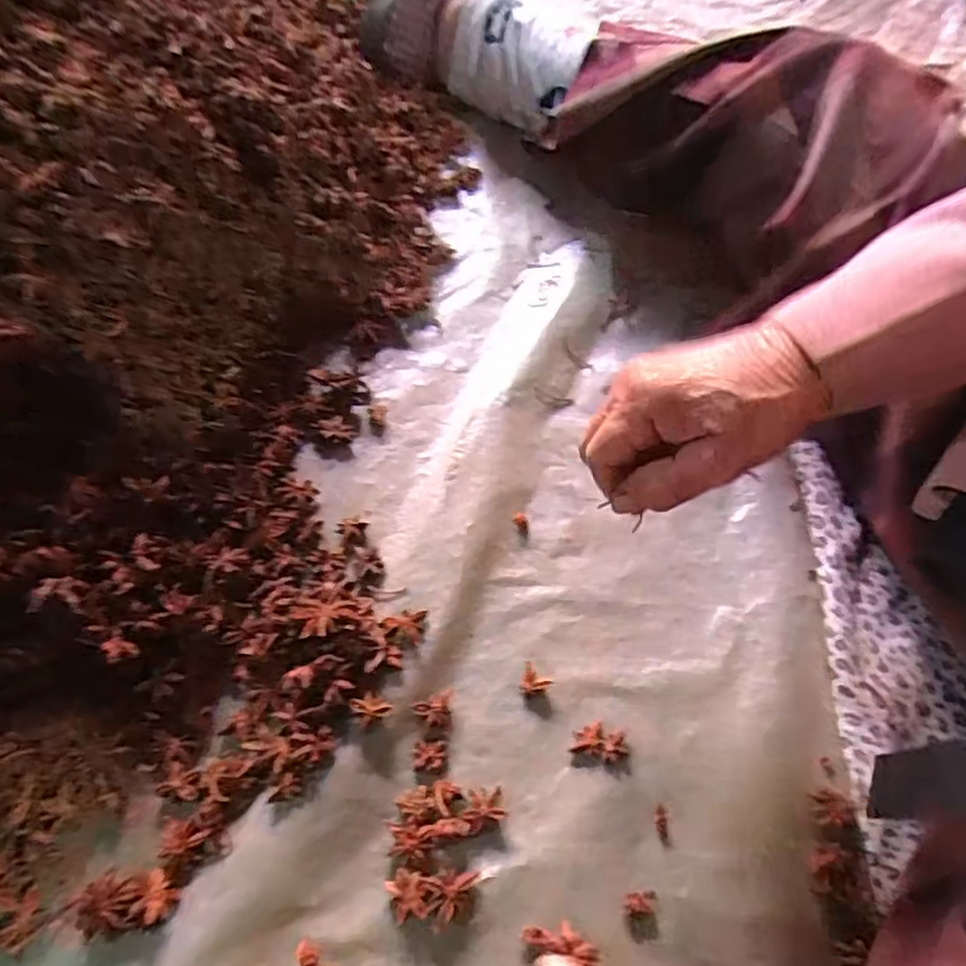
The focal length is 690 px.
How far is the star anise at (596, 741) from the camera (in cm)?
39.0
